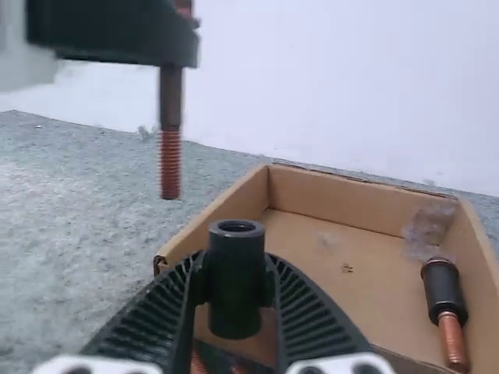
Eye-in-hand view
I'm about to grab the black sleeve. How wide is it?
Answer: Approx. 0.8 inches.
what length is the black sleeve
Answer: Approx. 1.6 inches.
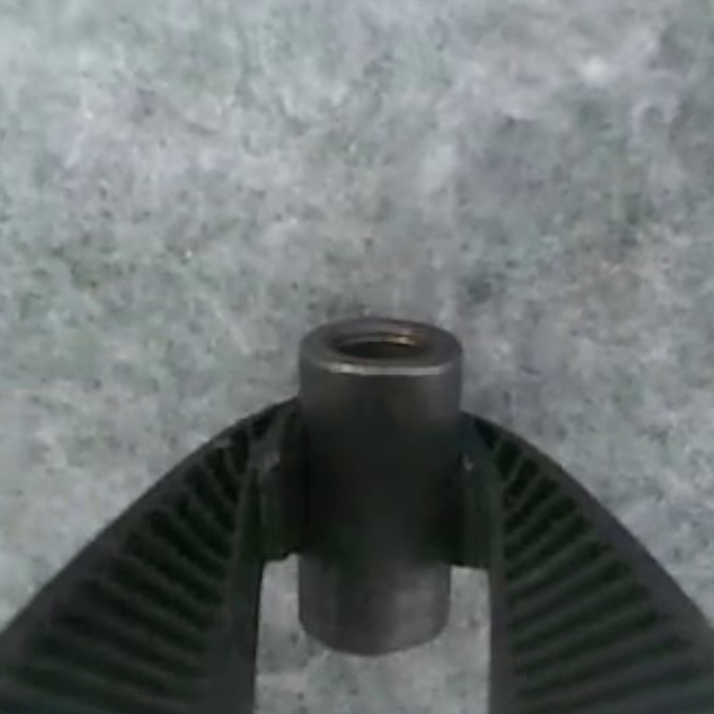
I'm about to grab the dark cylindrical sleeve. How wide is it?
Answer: Approx. 0.7 inches.
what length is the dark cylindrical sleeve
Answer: Approx. 1.5 inches.
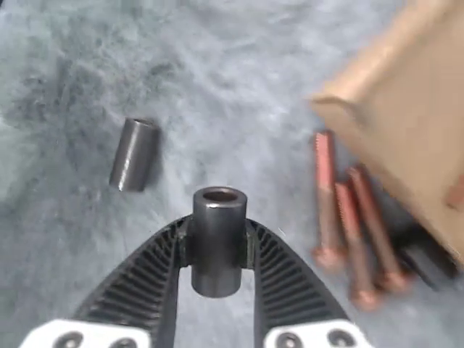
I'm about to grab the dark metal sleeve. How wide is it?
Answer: Approx. 0.7 inches.
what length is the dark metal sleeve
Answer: Approx. 1.5 inches.
